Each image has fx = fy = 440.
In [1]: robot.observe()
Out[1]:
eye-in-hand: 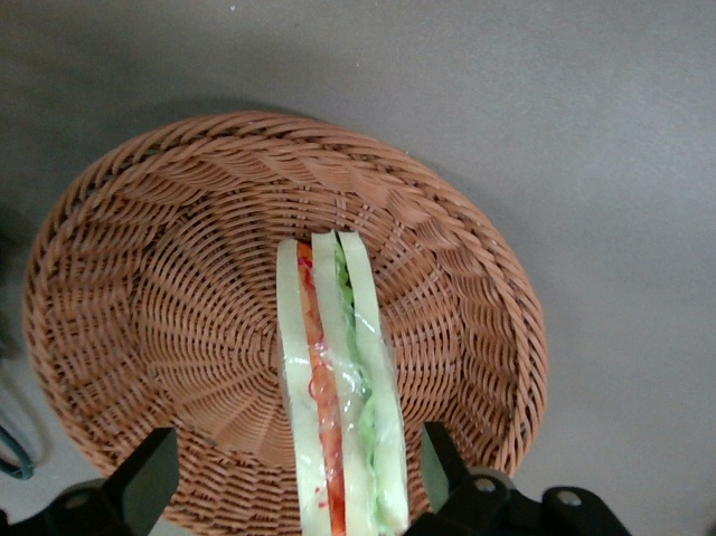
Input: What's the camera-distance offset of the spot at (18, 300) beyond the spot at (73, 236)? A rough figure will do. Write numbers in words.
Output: Three inches
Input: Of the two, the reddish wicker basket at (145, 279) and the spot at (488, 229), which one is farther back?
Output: The reddish wicker basket at (145, 279)
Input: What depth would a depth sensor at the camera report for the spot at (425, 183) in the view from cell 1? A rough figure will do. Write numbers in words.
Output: Eight inches
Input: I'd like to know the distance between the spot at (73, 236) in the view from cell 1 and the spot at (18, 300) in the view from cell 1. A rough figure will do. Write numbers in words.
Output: Five inches
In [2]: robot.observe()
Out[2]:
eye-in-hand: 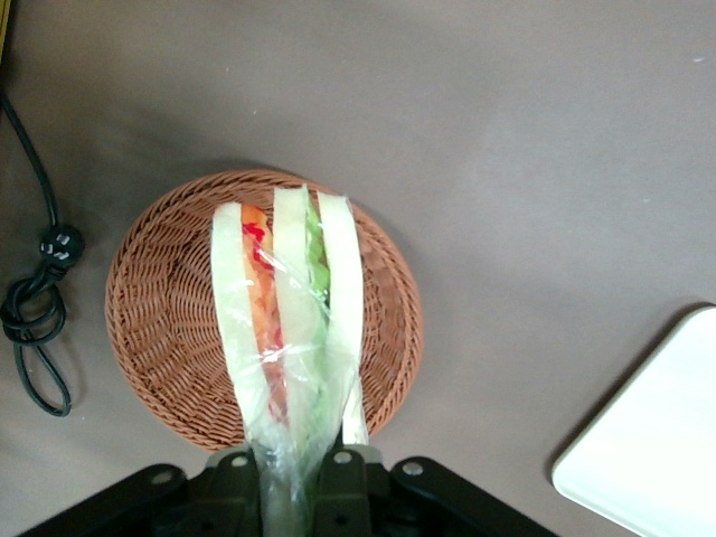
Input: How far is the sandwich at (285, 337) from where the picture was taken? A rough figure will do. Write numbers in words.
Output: Five inches
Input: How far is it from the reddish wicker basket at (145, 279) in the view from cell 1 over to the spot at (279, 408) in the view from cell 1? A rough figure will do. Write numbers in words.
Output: Five inches
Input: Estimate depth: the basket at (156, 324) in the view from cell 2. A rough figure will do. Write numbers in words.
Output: Seventeen inches
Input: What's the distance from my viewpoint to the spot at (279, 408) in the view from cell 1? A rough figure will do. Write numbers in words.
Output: Twelve inches
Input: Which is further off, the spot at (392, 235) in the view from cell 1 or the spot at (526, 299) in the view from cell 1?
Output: The spot at (392, 235) in the view from cell 1
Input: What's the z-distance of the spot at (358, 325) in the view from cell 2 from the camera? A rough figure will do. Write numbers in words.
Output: Six inches
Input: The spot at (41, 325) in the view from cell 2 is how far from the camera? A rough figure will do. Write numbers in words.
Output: Eighteen inches
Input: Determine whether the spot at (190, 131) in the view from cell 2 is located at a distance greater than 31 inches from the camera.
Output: No
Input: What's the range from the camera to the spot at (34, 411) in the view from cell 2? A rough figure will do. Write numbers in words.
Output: Twenty inches
